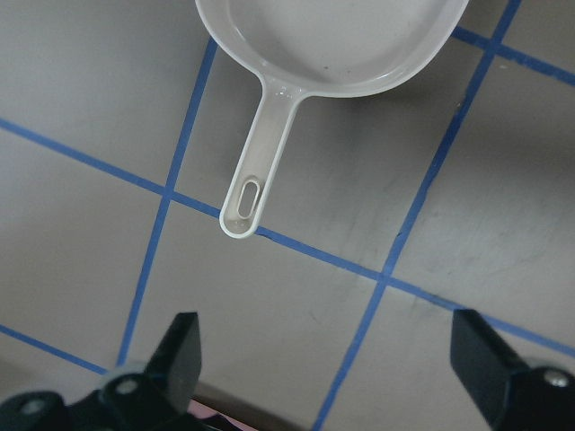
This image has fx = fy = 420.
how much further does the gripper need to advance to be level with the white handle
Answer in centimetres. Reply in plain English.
Around 19.1 cm forward.
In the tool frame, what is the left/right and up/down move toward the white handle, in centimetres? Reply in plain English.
The offset is 4.0 cm left and 6.8 cm up.
